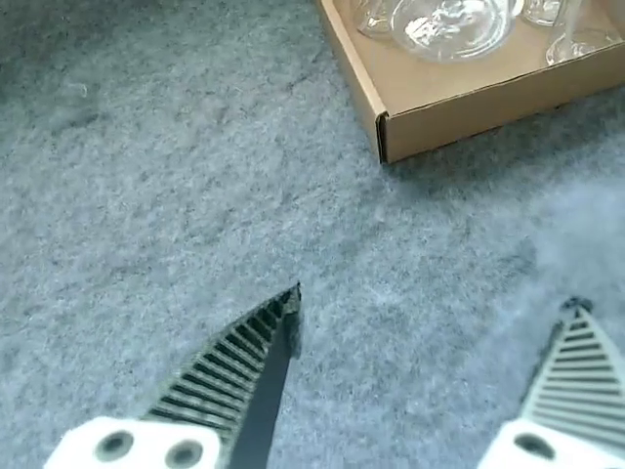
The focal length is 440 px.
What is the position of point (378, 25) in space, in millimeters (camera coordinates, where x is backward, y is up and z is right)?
(-269, 126, 40)

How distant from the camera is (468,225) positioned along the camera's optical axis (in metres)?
0.212

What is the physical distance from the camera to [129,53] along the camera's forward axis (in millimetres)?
307

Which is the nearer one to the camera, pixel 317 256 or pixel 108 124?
pixel 317 256

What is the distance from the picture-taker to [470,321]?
0.195 meters

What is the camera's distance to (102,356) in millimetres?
224

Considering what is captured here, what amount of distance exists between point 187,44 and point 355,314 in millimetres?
216

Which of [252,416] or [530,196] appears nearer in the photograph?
[252,416]

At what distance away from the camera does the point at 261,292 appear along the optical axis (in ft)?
0.721

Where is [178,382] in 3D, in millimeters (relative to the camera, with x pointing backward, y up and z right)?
(-92, -31, -28)

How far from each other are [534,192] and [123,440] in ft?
0.663

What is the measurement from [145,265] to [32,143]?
0.132 meters

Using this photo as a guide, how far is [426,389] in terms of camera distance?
0.189 m

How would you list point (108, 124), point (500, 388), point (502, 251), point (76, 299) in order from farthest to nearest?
point (108, 124) → point (76, 299) → point (502, 251) → point (500, 388)

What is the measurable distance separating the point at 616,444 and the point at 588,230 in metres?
0.155

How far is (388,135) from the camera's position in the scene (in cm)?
20.7

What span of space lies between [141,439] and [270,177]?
18.1cm

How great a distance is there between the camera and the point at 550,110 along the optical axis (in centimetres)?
22.7

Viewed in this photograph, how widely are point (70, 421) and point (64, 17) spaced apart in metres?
0.293

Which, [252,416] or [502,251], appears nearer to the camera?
[252,416]

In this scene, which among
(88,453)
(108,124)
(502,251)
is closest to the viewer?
(88,453)

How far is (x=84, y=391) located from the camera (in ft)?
0.716

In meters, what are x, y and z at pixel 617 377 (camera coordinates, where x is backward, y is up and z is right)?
(-0.083, -0.027, 0.057)
